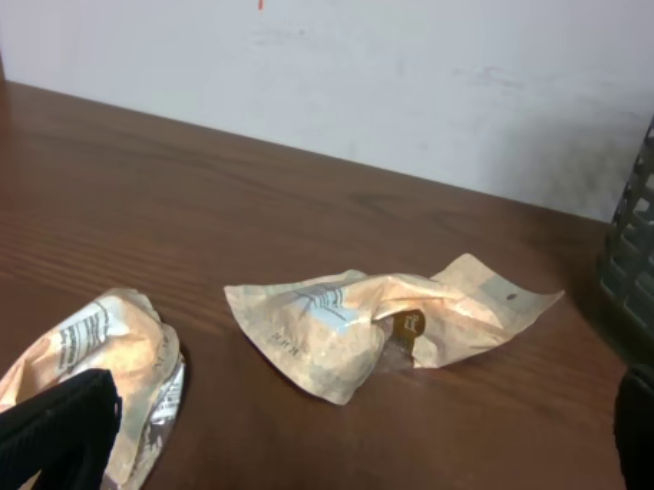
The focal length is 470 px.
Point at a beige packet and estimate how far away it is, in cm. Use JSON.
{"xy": [321, 323], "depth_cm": 28.3}
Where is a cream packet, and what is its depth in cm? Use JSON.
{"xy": [114, 337], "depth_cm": 23.8}
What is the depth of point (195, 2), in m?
0.557
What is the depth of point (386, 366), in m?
0.329
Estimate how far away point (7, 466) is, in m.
0.064
